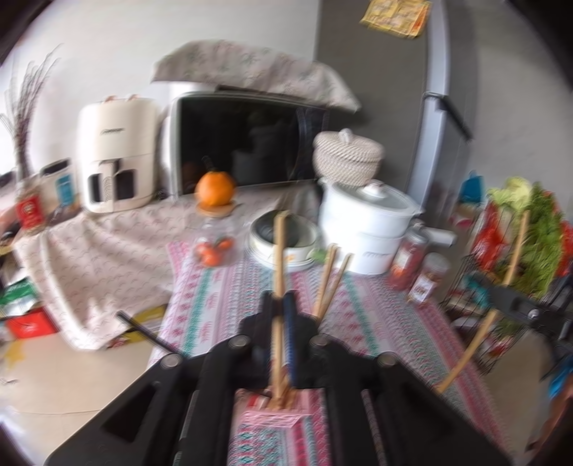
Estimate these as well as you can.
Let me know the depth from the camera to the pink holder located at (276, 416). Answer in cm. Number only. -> 17.7
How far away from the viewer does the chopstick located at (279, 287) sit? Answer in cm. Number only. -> 13.0
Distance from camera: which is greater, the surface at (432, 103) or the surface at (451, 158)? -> surface at (451, 158)
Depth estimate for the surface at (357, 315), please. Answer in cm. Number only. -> 40.4
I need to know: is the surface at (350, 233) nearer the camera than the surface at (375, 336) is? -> no
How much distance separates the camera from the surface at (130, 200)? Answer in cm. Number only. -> 47.2
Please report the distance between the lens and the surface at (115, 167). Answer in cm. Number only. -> 40.2
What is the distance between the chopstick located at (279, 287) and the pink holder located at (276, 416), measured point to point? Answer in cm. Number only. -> 16.2
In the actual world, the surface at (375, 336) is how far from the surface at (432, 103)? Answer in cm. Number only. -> 68.7
